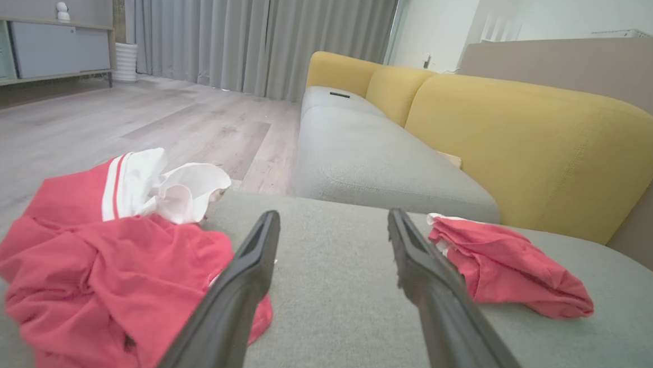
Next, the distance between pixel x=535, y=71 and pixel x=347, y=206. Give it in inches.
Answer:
48.8 inches
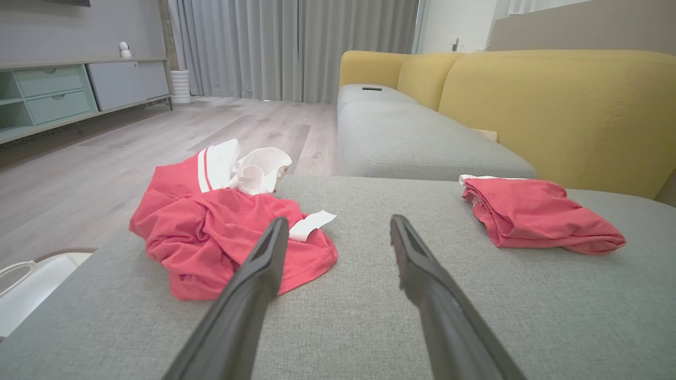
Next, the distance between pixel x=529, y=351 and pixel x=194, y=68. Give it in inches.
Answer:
172.1 inches
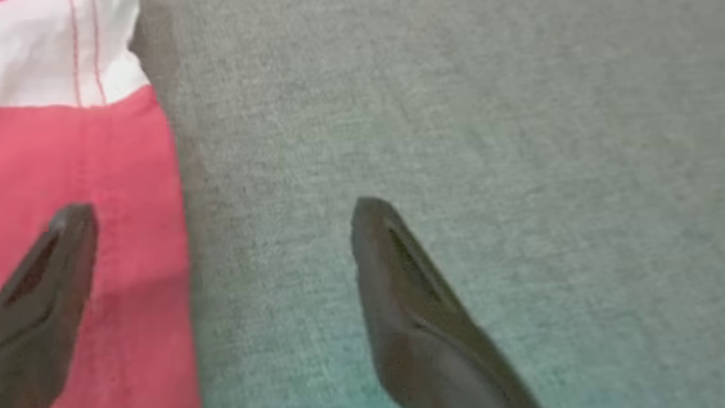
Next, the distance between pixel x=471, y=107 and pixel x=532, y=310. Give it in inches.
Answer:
1.9 inches
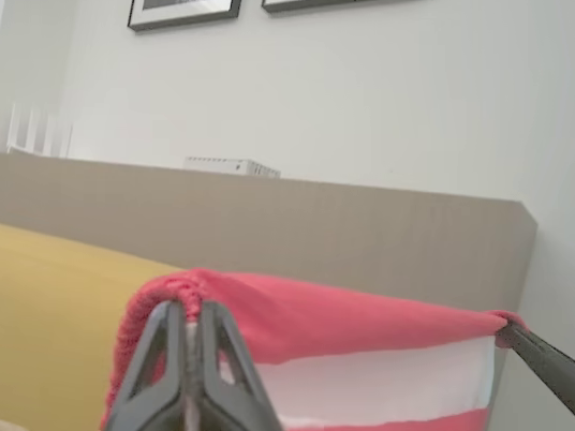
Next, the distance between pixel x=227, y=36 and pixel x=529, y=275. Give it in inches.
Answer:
38.4 inches
